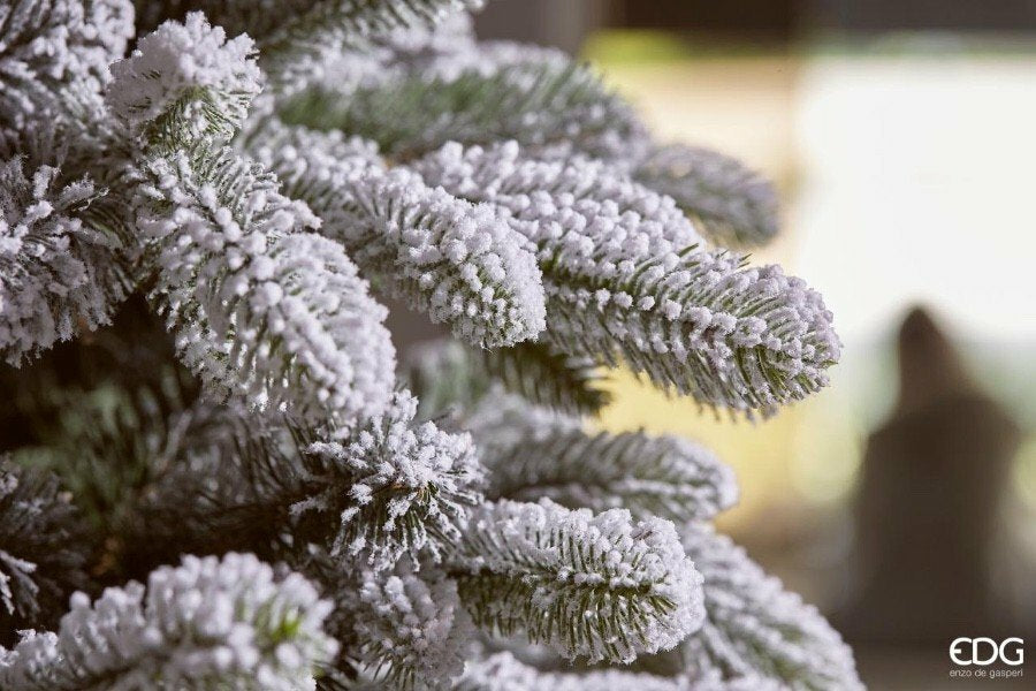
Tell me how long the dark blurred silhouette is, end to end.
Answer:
The object referred to as the dark blurred silhouette is roughly 2.5 feet long.
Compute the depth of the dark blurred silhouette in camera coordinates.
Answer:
In this image, the depth of the dark blurred silhouette is roughly 11.8 feet.
